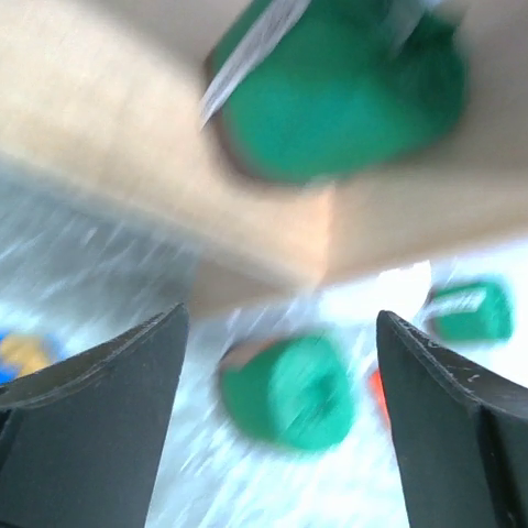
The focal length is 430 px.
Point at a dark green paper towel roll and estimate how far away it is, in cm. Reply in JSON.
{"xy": [332, 107], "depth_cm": 20.4}
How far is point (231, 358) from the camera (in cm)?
46.0
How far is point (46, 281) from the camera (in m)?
0.382
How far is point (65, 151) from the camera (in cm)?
20.7
